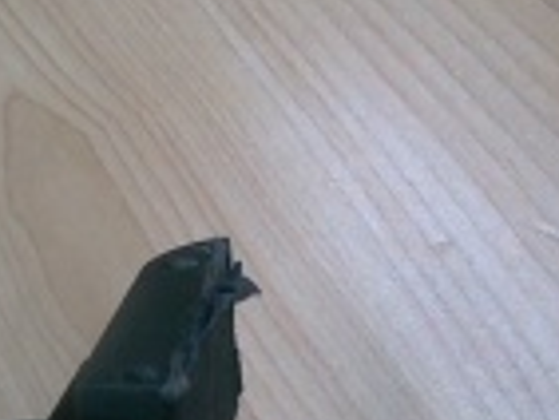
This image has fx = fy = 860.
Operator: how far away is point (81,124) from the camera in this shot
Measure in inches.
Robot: 8.2in
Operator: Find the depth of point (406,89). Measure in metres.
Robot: 0.197m
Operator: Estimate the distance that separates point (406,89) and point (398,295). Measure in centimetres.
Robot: 5.2cm
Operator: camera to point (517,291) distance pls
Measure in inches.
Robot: 6.6in
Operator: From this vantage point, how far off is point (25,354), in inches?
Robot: 7.0in
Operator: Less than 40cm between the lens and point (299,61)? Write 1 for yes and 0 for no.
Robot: 1
